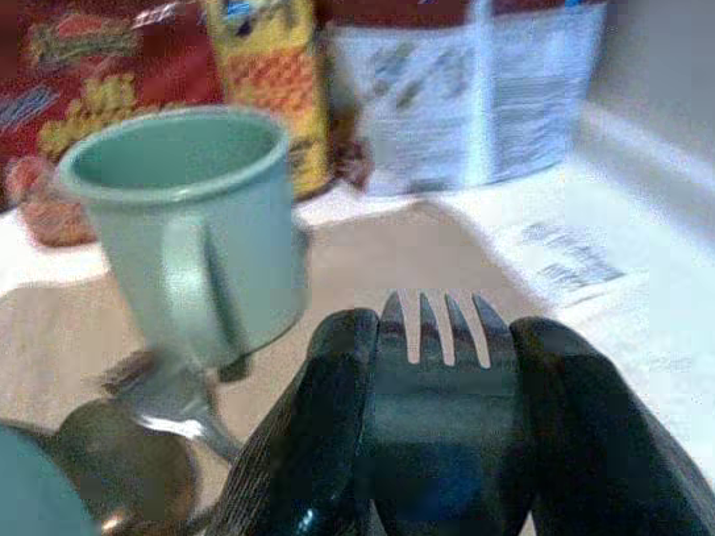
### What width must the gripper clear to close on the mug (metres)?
~0.070 m

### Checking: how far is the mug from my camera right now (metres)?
~0.168 m

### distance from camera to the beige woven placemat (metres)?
~0.228 m

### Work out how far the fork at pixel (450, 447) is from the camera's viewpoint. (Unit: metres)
~0.076 m

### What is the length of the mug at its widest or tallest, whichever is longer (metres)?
~0.105 m

